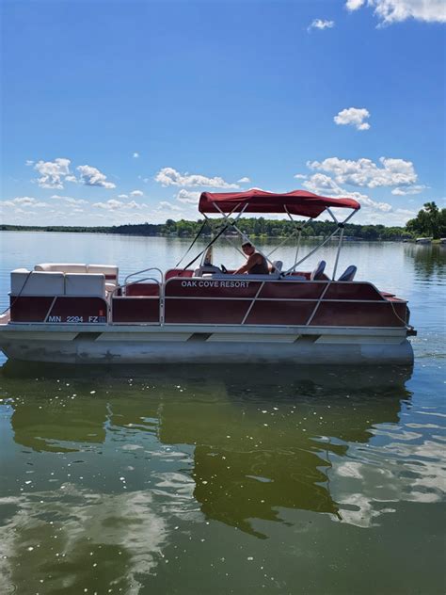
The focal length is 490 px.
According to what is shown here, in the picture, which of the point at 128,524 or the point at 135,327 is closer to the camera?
the point at 128,524

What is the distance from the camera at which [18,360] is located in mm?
8523

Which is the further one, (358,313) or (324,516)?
(358,313)

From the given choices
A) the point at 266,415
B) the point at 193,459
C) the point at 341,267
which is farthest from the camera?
the point at 341,267

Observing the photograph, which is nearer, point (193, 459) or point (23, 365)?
point (193, 459)

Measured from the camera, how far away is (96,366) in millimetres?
8500

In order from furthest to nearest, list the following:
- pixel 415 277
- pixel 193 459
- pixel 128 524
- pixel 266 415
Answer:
1. pixel 415 277
2. pixel 266 415
3. pixel 193 459
4. pixel 128 524

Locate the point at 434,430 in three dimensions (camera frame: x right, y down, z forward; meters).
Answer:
(2.75, 1.73, 6.35)

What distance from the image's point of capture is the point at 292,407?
7086 millimetres

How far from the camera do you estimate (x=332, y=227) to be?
32.0 ft

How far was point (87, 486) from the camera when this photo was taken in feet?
15.7

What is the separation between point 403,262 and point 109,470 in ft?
140

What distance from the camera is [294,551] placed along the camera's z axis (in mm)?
3922

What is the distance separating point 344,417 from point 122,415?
306 cm

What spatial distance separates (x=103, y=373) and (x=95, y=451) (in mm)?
2766

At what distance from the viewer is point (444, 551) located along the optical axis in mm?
3969

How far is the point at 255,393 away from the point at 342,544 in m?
3.63

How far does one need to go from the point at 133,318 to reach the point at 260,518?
4738 millimetres

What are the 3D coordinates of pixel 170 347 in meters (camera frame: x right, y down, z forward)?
(-0.92, 0.88, 8.56)

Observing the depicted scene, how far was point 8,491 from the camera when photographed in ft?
15.2

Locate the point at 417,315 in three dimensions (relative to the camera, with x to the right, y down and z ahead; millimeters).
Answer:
(5974, 564, 15000)

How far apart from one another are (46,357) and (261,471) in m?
4.79

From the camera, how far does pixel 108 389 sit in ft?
24.8
